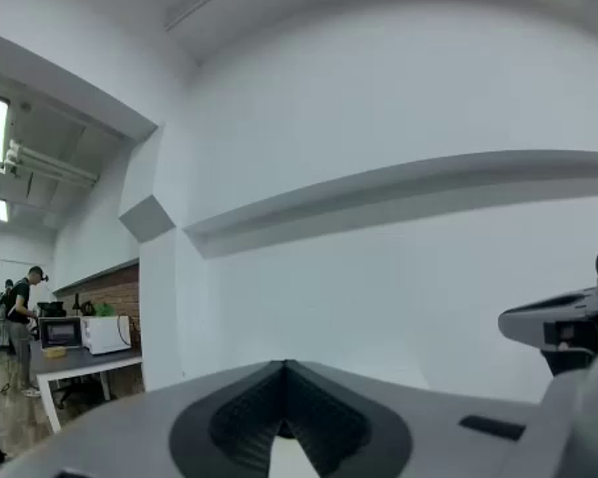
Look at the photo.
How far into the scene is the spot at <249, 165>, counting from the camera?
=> 32.0 in
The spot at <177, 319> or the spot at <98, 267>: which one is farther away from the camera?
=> the spot at <98, 267>
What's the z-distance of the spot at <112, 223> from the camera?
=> 49.0 in
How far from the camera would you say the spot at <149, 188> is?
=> 30.3 in
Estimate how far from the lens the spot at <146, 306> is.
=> 31.9 in
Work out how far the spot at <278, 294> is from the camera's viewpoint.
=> 31.0 in
